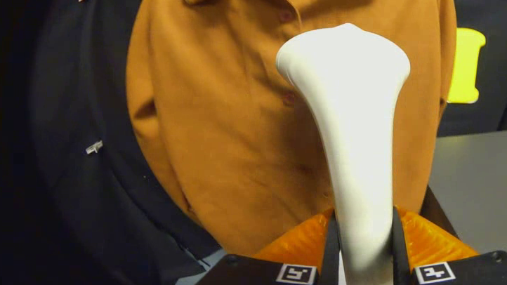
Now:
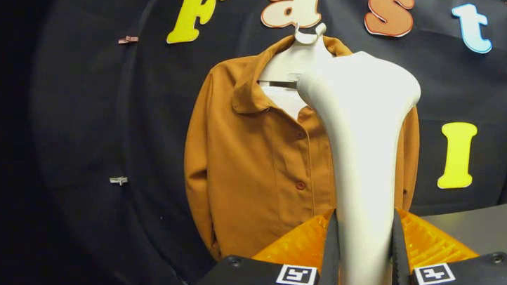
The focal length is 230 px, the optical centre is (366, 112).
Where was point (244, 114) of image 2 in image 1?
[201, 3]
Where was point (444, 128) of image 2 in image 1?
[451, 38]
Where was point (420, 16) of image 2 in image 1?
out of view
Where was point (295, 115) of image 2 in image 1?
out of view
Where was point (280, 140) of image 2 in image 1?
[256, 32]
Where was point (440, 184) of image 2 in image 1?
[445, 101]
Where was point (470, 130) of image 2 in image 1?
[479, 39]
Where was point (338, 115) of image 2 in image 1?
moved
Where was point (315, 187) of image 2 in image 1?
hidden
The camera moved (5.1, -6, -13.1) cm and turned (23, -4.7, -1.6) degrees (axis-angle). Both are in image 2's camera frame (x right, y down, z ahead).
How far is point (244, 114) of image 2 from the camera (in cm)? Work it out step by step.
Same point in image 1: (201, 3)
Lens distortion: too large to triangulate
Depth by eye: about 35.2 cm
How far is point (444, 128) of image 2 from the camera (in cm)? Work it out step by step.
Same point in image 1: (451, 38)
Lens distortion: too large to triangulate
Depth by eye: about 90.9 cm
